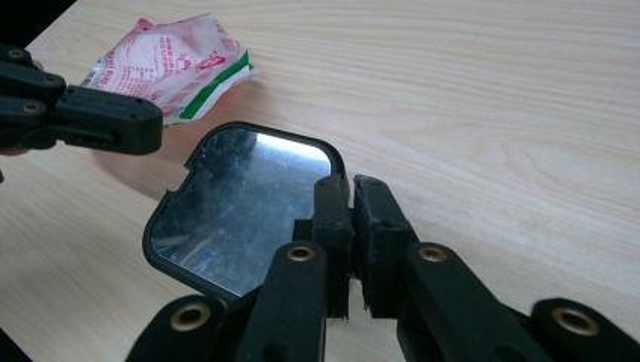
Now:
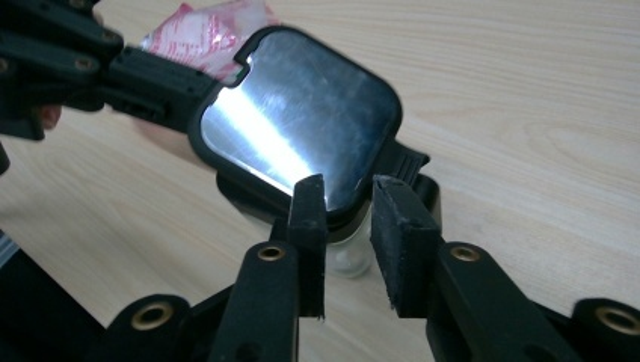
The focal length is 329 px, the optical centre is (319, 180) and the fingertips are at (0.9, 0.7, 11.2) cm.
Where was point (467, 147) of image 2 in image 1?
[440, 170]
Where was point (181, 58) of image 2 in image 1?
[136, 84]
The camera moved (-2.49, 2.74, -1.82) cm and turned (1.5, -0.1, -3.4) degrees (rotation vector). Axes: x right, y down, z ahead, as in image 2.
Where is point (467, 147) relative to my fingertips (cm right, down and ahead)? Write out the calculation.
Match in image 1: (440, 170)
Lens distortion: small
With the camera's turn undone = (440, 170) rotated by (-1.5, 0.1, 3.4) degrees = (441, 186)
Shift in y = 186 - 147 = 39 px
Pixels from centre = 186 - 180 = 6 px
Depth = (focal length × move down - pixels from centre × move ahead) / shift = (329 × 2.74 - 6 × (-1.82)) / 39 = (901.46 - (-10.92)) / 39 = 912.38 / 39 = 23.4 cm
Right of the camera = (x - centre x) × depth / focal length = (467 - 319) × 23.4 / 329 = 10.5 cm
Down from the camera = (y - centre y) × depth / focal length = (147 - 180) × 23.4 / 329 = -2.3 cm
Offset = (right, down, depth) - fingertips = (10.5, -2.3, 23.4) - (0.9, 0.7, 11.2) = (9.6, -3.0, 12.2) cm
Between the fingers? no
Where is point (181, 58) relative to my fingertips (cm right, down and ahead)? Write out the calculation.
Match in image 1: (136, 84)
Lens distortion: small
With the camera's turn undone = (136, 84) rotated by (-1.5, 0.1, 3.4) degrees = (144, 83)
Shift in x = 144 - 181 = -37 px
Pixels from centre = 144 - 319 = -175 px
Depth = (focal length × move right - pixels from centre × move ahead) / shift = (329 × (-2.49) - (-175) × (-1.82)) / (-37) = (-819.21 - 318.5) / (-37) = -1137.71 / (-37) = 30.7 cm
Right of the camera ≈ -13.0 cm
Down from the camera ≈ -11.6 cm
Offset = (right, down, depth) - fingertips = (-13.0, -11.6, 30.7) - (0.9, 0.7, 11.2) = (-13.9, -12.3, 19.5) cm
Between the fingers? no
